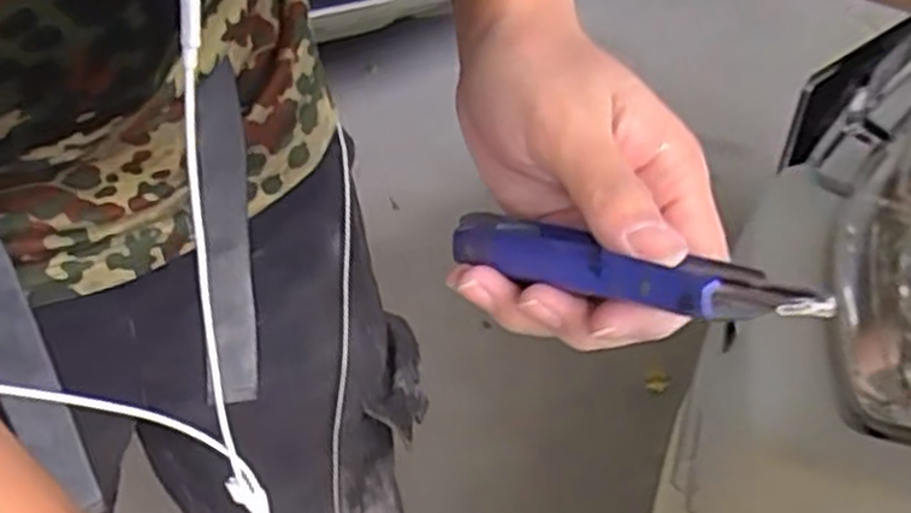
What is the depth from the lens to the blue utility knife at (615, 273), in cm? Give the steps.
Opposite edges: (453, 235), (831, 317)
Real span across the line of sight ≈ 11.7 cm
Apparent span = √((831 − 453)² + (317 − 235)²) = 387 px
Focal length ≈ 900 px
Distance from the camera = focal length × real span / apparent span = 900 × 11.7 / 387 = 27.2 cm
